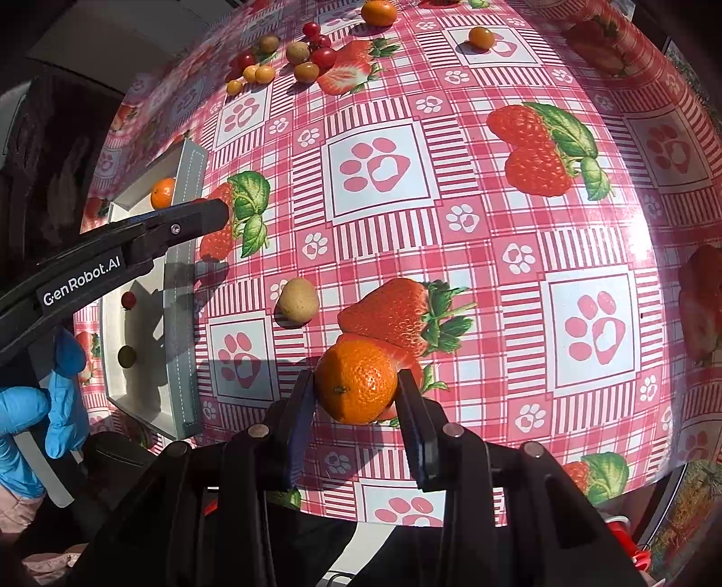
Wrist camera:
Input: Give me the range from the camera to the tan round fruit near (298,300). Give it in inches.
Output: about 6.5 in
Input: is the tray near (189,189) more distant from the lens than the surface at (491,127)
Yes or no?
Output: yes
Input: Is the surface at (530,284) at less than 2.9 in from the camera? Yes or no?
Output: no
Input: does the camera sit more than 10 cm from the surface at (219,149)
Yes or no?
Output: yes
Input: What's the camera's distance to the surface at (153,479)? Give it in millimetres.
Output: about 48 mm
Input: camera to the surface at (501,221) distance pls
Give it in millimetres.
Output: about 144 mm
